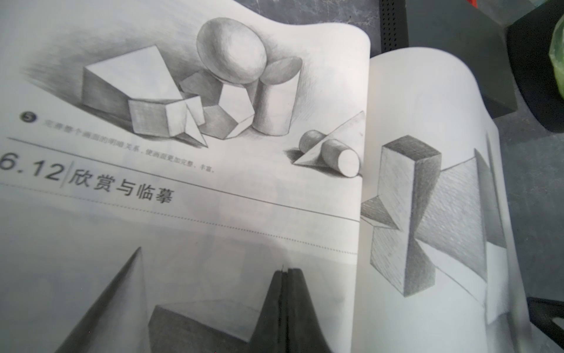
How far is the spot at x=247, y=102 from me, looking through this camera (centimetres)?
11.3 cm
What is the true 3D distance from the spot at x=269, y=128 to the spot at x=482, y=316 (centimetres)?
16.3 cm
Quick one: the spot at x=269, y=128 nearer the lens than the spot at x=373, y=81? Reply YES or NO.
YES
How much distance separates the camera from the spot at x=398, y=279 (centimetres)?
10.4 cm
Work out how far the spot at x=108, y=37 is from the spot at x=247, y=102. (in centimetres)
7.0 cm
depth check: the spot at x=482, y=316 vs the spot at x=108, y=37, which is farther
the spot at x=482, y=316
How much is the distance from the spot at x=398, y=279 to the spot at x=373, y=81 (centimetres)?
11.7 cm
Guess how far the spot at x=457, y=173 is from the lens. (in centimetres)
12.3 cm
